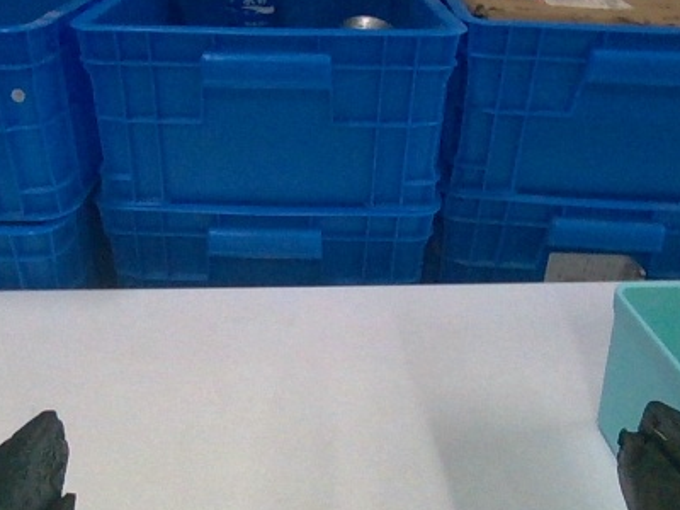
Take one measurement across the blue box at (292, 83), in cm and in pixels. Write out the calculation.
Actual size ≈ 29.0 cm
Edge pixels: (92, 83), (446, 83)
Apparent size = 446 − 92 = 354 px
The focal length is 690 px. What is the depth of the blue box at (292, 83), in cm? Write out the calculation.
Depth = focal length × actual size ÷ apparent size = 690 × 29.0 ÷ 354 = 56.5 cm
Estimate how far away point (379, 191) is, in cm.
61.2
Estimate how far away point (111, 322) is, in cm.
54.9
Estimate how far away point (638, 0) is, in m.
0.748
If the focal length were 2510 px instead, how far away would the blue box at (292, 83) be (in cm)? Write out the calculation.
Depth = focal length × actual size ÷ apparent size = 2510 × 29.0 ÷ 354 = 205.6 cm
